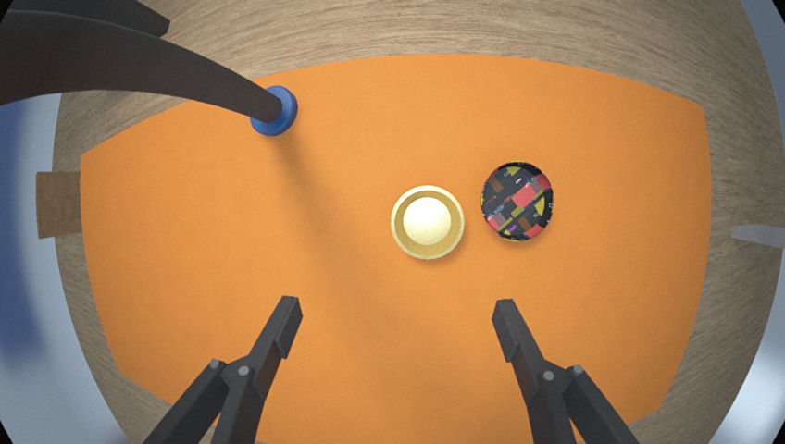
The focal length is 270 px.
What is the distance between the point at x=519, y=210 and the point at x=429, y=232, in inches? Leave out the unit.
5.9
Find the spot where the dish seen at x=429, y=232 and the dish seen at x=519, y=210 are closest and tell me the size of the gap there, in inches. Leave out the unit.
1.2
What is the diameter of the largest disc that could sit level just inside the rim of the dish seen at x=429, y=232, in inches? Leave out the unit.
3.8
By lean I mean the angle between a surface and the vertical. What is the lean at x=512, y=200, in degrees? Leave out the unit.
90
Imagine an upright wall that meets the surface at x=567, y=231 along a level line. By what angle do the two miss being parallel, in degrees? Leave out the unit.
90
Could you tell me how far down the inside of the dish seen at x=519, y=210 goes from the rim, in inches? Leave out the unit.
0.9
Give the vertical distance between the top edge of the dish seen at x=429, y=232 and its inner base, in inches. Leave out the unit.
0.9
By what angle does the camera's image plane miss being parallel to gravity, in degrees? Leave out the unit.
82
